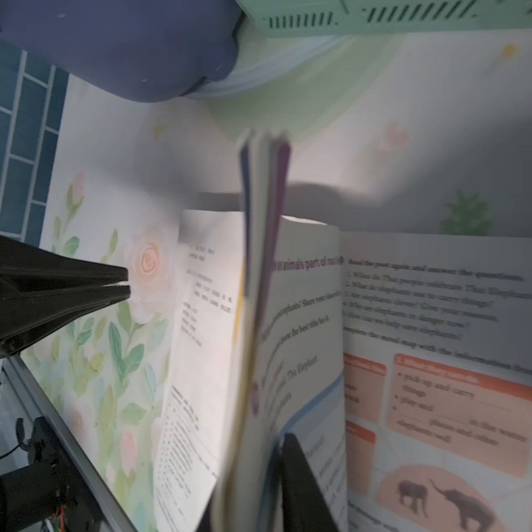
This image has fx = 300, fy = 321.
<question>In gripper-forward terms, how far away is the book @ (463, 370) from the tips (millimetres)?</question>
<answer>About 50 millimetres.</answer>
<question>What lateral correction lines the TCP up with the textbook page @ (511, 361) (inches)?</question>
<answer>Looks like 5 inches to the right.</answer>
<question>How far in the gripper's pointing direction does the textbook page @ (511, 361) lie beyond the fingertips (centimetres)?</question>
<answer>Estimated 5 centimetres.</answer>
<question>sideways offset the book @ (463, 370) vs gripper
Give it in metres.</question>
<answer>From here, 0.10 metres to the right.</answer>
